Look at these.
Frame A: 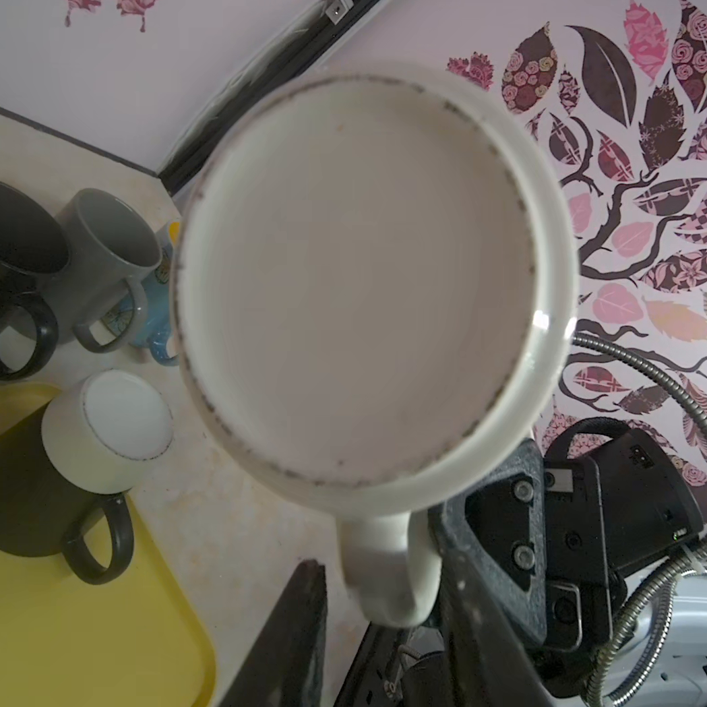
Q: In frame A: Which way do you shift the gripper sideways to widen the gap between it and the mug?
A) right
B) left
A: A)
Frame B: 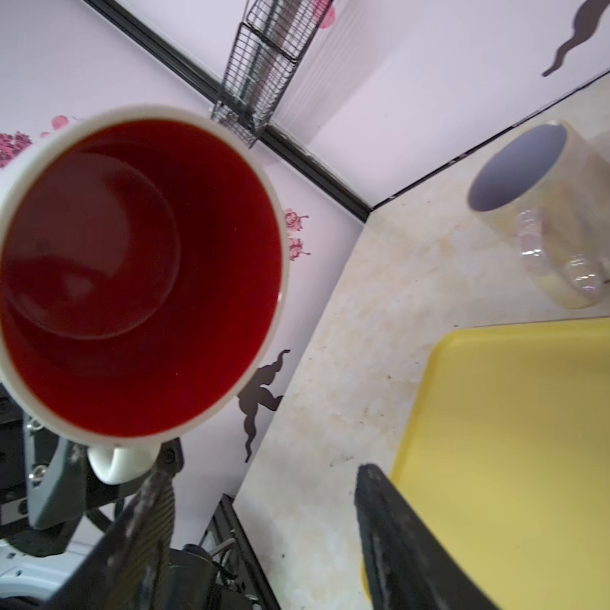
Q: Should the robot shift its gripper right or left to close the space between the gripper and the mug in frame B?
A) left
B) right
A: B)
